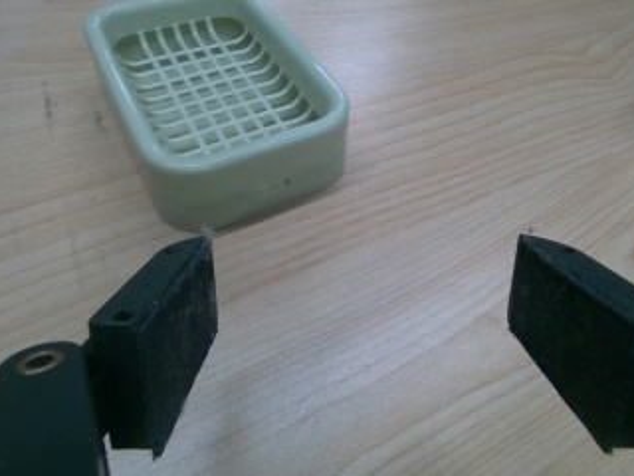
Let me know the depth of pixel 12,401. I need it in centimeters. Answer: Its depth is about 5.6 centimeters.
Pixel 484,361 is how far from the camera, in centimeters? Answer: It's roughly 14.9 centimeters from the lens.
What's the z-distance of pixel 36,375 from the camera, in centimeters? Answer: Close to 6.1 centimeters.
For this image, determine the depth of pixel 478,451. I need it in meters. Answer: About 0.133 meters.
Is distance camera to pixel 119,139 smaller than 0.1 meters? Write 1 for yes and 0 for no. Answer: 0
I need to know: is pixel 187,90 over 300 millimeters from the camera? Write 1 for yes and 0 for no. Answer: 0
